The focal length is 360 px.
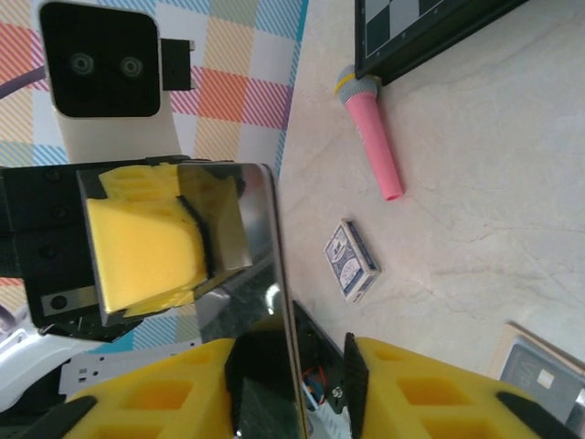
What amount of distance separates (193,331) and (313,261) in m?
0.390

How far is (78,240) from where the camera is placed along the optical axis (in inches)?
5.85

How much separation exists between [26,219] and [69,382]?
0.365 m

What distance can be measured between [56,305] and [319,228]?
0.442m

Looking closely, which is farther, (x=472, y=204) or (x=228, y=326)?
(x=472, y=204)

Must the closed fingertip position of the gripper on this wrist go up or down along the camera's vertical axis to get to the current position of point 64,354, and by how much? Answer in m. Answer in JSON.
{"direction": "down", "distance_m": 0.082}

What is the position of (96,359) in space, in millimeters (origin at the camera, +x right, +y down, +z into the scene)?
(-234, 169, 434)

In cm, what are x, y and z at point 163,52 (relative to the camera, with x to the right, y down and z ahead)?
(-5.4, -7.3, 15.4)

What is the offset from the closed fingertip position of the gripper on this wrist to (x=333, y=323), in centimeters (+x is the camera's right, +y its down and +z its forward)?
(6.4, 11.4, 43.0)

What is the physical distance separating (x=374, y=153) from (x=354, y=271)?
146 millimetres

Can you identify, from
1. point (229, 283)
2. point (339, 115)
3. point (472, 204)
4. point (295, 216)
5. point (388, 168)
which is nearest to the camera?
point (229, 283)

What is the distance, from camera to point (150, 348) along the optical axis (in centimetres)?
46.2

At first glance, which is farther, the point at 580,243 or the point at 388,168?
the point at 388,168

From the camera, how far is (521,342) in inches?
10.86

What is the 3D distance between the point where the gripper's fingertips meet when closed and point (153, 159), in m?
0.106

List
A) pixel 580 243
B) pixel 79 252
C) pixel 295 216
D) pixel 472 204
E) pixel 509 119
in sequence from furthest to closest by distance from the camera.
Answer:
1. pixel 295 216
2. pixel 472 204
3. pixel 509 119
4. pixel 580 243
5. pixel 79 252

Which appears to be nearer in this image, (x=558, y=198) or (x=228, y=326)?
(x=228, y=326)

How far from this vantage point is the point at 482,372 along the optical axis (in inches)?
12.03

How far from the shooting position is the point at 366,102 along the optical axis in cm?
42.1

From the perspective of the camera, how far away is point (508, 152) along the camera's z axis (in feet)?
0.957

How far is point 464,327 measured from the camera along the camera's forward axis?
0.323 meters

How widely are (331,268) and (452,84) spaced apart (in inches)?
10.54

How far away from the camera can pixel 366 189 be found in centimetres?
46.3

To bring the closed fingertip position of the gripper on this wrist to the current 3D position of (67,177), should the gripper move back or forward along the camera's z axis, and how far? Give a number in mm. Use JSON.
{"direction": "forward", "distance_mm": 50}

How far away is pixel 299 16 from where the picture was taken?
69.9cm

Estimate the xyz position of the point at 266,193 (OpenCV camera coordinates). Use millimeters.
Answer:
(-4, -5, 69)

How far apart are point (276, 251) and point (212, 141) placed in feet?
2.212
